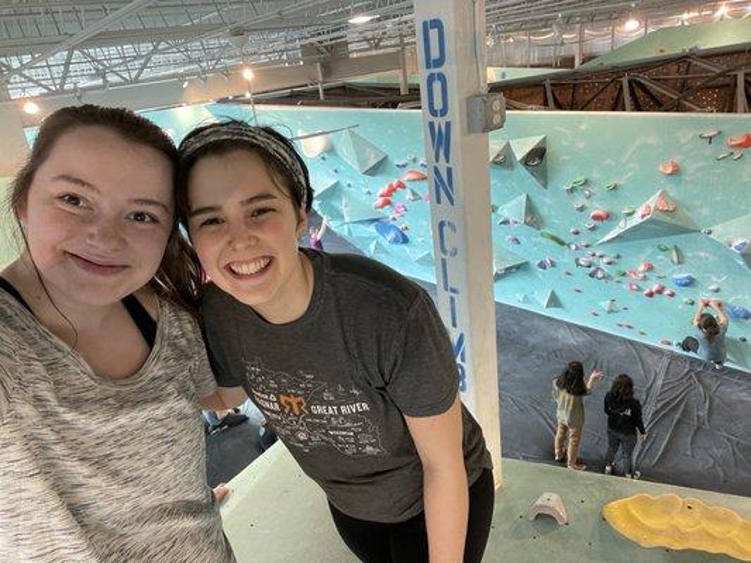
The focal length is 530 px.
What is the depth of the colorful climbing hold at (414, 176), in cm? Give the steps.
Edges: (402, 176), (427, 176)
Actual size ≈ 31.4 cm
Size in pixels = 427 - 402 = 25 px
Distance from the camera = focal length * actual size / size in pixels = 530 * 31.4 / 25 = 665.7 cm
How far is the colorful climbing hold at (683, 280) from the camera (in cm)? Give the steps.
Edges: (671, 280), (696, 280)
Actual size ≈ 24.5 cm
Size in pixels = 696 - 671 = 25 px
Distance from the camera = focal length * actual size / size in pixels = 530 * 24.5 / 25 = 519.4 cm
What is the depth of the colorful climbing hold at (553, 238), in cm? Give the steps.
Edges: (540, 231), (566, 245)
Actual size ≈ 33.3 cm
Size in pixels = sqrt((566 - 540)^2 + (245 - 231)^2) = 30 px
Distance from the camera = focal length * actual size / size in pixels = 530 * 33.3 / 30 = 588.3 cm
